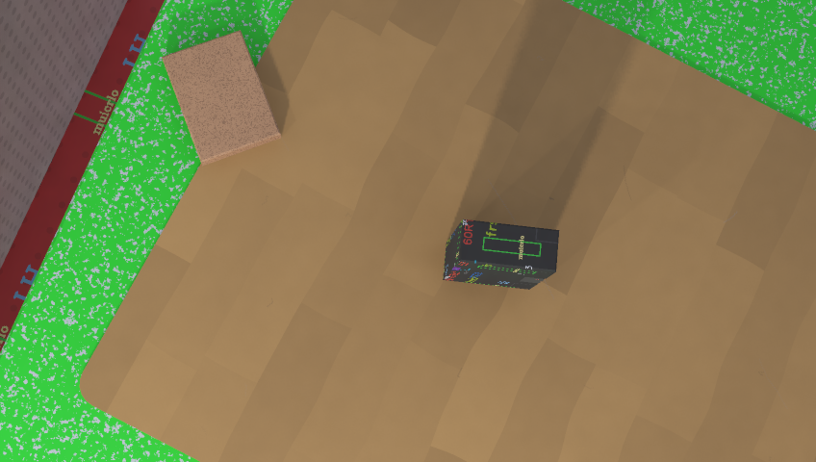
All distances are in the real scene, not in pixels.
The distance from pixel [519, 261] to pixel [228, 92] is 18.7 cm.
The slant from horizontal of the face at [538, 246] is 0°.
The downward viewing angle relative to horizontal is 79°.
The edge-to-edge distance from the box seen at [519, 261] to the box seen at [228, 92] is 10.7 cm.
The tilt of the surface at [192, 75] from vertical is 90°.
